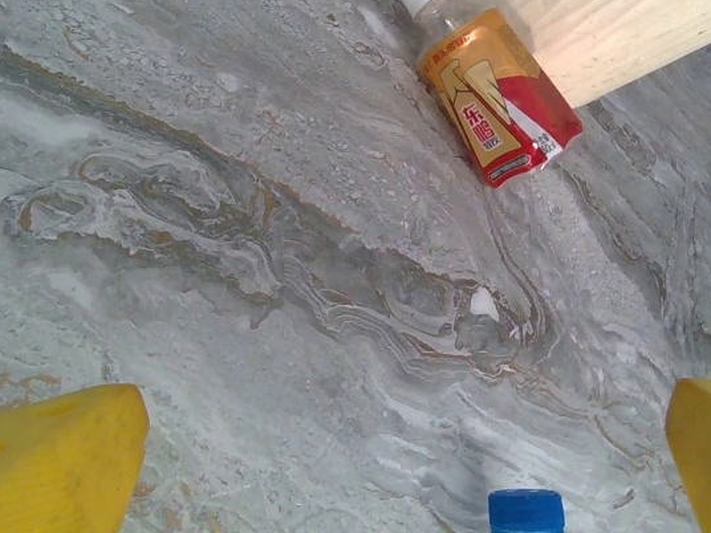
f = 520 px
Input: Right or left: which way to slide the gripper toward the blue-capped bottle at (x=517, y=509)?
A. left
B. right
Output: B.
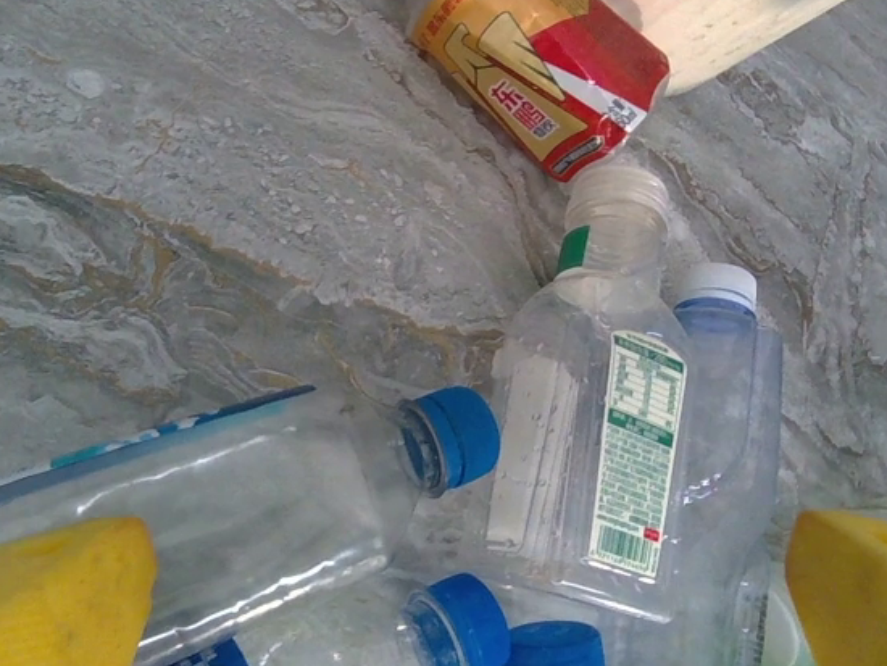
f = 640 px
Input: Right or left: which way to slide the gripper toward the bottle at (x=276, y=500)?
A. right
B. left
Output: B.
